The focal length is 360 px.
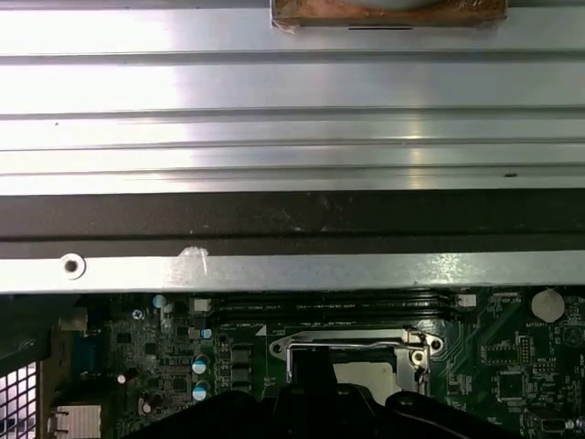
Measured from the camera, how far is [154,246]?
0.220ft

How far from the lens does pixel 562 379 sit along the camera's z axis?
0.706ft

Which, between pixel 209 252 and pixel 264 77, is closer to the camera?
pixel 209 252

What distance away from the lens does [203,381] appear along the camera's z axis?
0.21 meters

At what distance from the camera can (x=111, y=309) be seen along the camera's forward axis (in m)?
0.21

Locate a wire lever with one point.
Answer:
[352, 345]

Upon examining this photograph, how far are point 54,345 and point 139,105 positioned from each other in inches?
6.07

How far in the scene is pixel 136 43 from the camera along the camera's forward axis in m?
0.24

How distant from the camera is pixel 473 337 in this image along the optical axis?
215 millimetres

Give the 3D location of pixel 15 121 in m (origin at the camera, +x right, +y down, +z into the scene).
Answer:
(-0.183, -0.068, 0.238)

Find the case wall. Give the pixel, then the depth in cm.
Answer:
(292,265), 6.7 cm

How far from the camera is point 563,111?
247mm

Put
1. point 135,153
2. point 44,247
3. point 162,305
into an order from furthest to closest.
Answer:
1. point 135,153
2. point 162,305
3. point 44,247

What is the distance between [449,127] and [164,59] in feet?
0.65

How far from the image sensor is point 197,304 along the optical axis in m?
0.20

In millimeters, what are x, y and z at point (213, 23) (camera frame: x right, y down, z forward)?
(-52, -135, 243)

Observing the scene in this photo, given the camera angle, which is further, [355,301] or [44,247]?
[355,301]

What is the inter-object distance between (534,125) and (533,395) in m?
0.17

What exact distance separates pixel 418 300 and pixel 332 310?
2.01 inches
